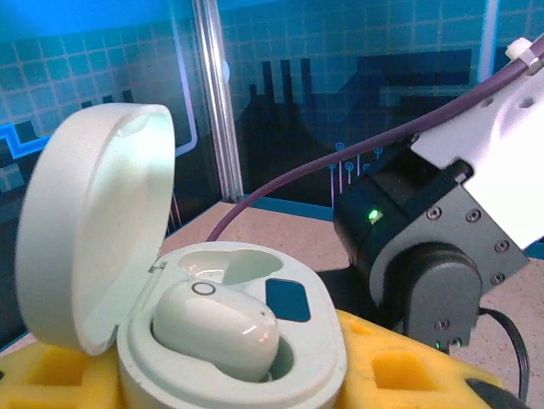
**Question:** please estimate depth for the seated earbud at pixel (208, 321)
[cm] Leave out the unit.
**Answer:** 5.8

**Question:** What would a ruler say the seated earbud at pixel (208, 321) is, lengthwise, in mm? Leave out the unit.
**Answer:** 20

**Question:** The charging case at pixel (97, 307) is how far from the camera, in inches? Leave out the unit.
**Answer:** 2.6

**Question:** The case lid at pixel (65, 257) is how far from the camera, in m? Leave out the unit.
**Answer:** 0.048

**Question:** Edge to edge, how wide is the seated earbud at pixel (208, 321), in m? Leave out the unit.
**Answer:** 0.012

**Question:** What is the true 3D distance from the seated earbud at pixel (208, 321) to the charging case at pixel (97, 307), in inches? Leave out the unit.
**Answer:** 0.9

